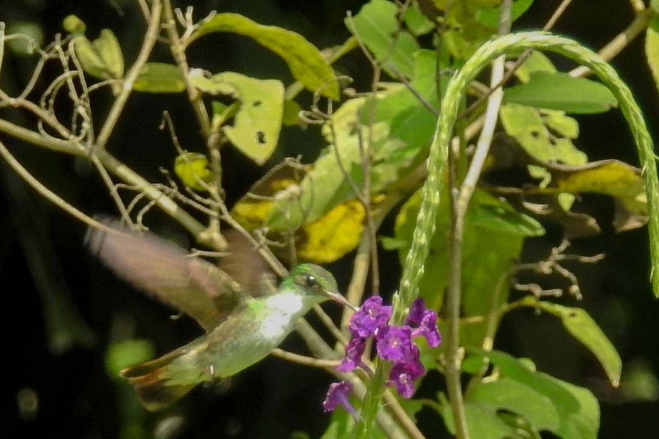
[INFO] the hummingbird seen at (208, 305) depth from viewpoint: 57 centimeters
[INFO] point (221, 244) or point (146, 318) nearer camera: point (221, 244)
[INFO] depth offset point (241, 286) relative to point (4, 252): -26 centimeters
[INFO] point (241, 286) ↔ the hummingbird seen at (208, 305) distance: 2 centimeters
